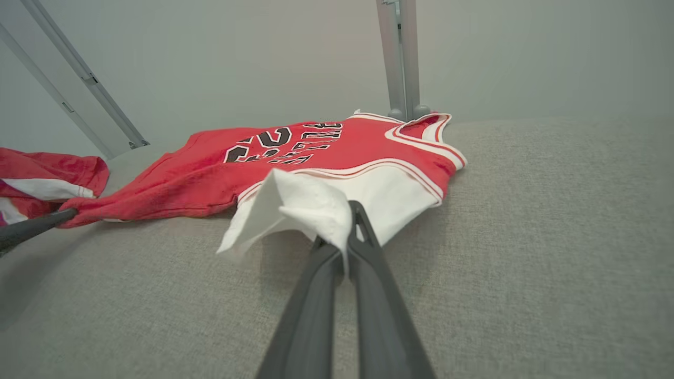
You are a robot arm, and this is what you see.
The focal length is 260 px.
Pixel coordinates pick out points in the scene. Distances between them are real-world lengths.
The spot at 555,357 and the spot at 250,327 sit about 6.8 inches from each other.
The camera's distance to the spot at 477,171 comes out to 9.1 inches.
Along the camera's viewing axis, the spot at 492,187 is 8.4 inches out.
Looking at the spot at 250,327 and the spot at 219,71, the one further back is the spot at 219,71.
